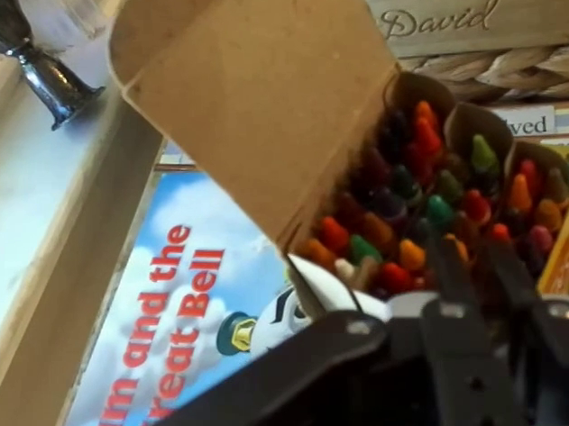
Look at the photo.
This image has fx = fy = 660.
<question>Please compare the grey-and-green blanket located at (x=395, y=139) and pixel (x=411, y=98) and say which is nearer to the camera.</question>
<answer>no grey-and-green blanket in this image</answer>
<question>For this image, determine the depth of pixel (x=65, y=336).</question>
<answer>roughly 39.0 centimetres</answer>
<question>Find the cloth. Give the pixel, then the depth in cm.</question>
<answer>not in frame</answer>
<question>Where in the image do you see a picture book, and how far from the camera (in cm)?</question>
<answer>(x=160, y=338), 32.9 centimetres</answer>
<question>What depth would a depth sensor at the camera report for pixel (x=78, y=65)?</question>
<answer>roughly 45.4 centimetres</answer>
